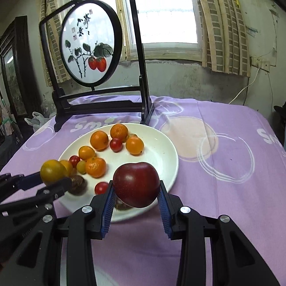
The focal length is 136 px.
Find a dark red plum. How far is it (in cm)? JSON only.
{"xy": [136, 184], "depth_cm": 9.7}
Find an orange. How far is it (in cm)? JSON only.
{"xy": [53, 171], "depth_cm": 14.2}
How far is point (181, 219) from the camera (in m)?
0.07
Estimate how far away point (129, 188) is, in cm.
9.7
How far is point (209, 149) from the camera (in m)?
0.27
